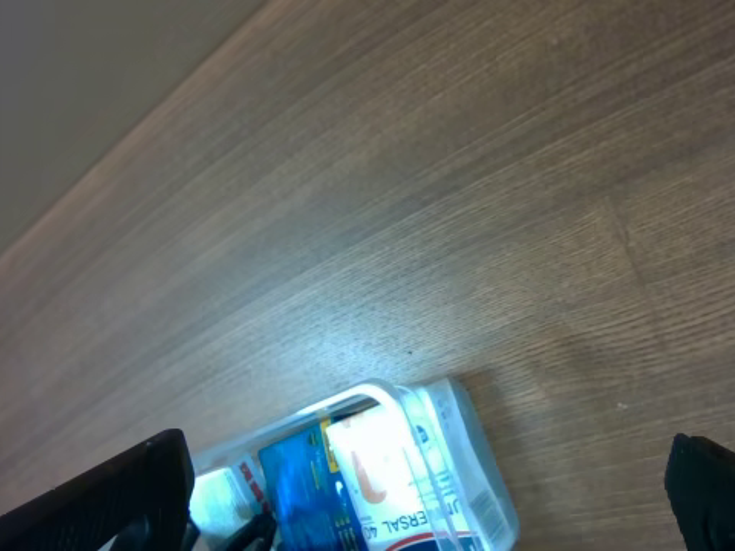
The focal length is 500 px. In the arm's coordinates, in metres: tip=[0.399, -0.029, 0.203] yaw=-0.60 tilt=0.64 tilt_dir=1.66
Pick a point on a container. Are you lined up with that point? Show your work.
Container: at (401, 458)
Where the gripper would land, going straight down: (602, 353)
Error right in the image ≈ -0.107 m
Error up in the image ≈ -0.062 m
Image right, in the arm's axes = (cos(yaw), sin(yaw)) = (cos(-0.60), sin(-0.60)) = (0.825, -0.565)
Image up, in the arm's axes = (-sin(yaw), cos(yaw)) = (0.565, 0.825)
Move = error right · image right + error up · image up = -0.107 · (0.825, -0.565) + (-0.062) · (0.565, 0.825) = (-0.123, 0.009) m
Goal = tip + move = (0.399, -0.029) + (-0.123, 0.009) = (0.276, -0.020) m
Length of the move = √((-0.123)² + 0.009²) = 0.123 m
Lined up (within 0.02 m)? 0.123 ≥ 0.02, so no
